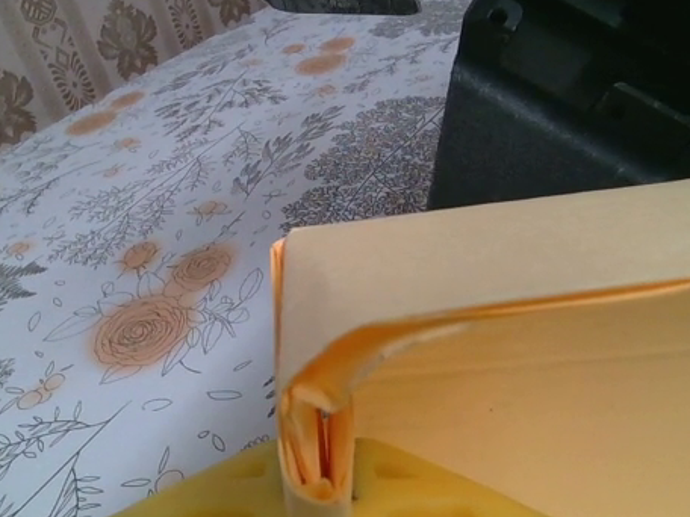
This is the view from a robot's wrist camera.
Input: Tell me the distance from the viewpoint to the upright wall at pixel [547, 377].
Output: Its depth is about 9.3 centimetres.
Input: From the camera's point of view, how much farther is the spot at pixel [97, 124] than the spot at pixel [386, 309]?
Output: The gap is 37.2 centimetres.
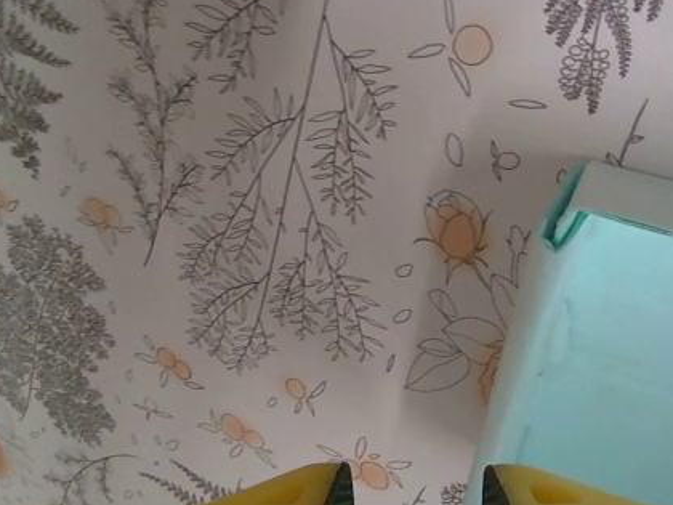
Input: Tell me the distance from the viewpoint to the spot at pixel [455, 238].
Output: Its depth is about 16.6 centimetres.
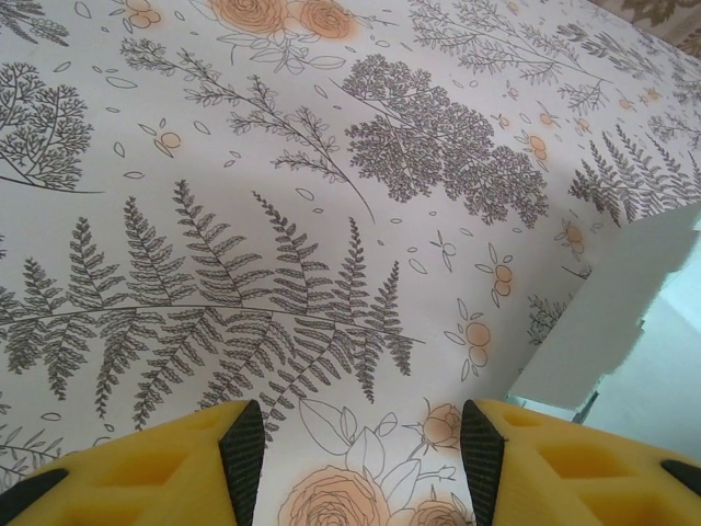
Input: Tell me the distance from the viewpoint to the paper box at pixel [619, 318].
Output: Its depth is about 15.3 centimetres.
